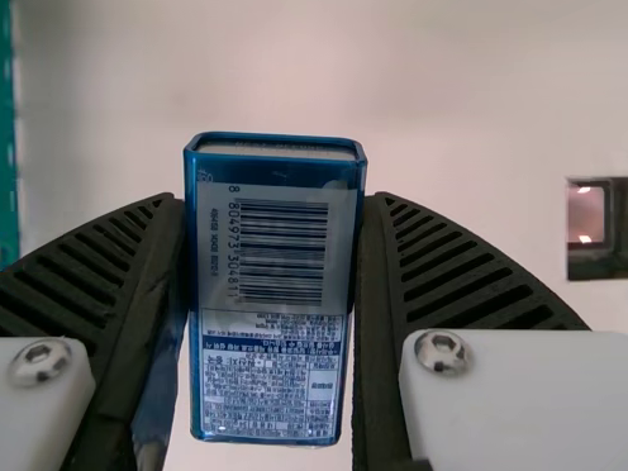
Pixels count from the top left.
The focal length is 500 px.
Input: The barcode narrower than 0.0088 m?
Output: No.
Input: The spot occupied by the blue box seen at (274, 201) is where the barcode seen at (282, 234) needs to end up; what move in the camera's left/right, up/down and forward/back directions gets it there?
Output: 0.002 m to the left, 0.008 m up and 0.002 m back.
